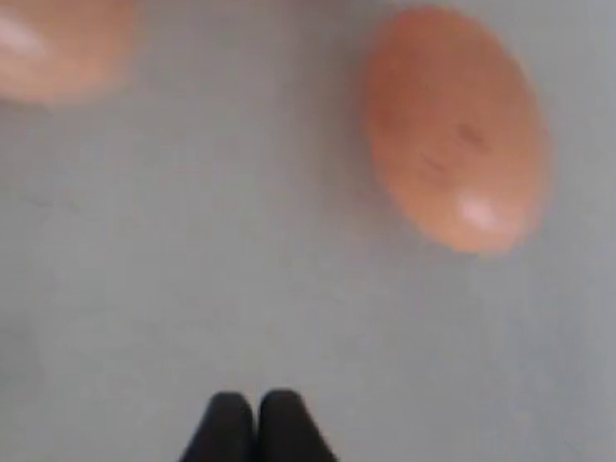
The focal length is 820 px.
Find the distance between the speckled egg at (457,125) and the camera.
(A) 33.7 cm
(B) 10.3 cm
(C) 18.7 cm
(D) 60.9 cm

C

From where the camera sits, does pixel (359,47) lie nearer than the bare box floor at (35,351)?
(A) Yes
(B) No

B

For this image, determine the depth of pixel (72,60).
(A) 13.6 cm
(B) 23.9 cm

A

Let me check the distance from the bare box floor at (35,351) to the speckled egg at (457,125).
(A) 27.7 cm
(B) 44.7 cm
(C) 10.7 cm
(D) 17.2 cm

C

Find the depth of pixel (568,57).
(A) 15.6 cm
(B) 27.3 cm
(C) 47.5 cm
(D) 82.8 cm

B

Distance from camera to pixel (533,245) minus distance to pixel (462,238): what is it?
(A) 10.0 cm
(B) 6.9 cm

B

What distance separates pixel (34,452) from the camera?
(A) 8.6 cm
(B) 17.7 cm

B

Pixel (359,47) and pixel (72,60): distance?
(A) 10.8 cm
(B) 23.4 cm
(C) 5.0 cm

A

